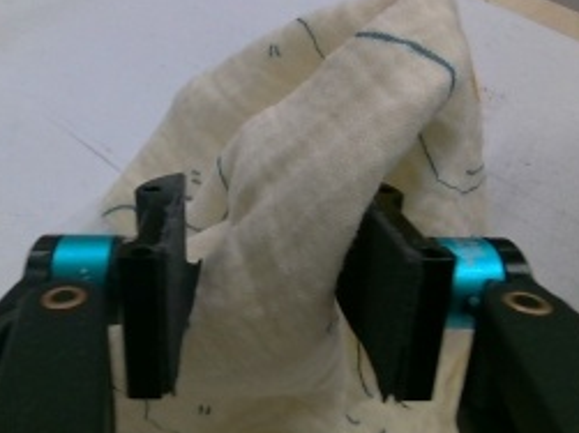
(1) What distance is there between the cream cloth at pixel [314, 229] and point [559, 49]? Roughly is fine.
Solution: 0.37 m
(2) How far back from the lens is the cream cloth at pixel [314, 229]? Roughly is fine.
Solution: 0.09 m
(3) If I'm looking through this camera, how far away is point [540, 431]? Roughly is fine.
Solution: 0.06 m
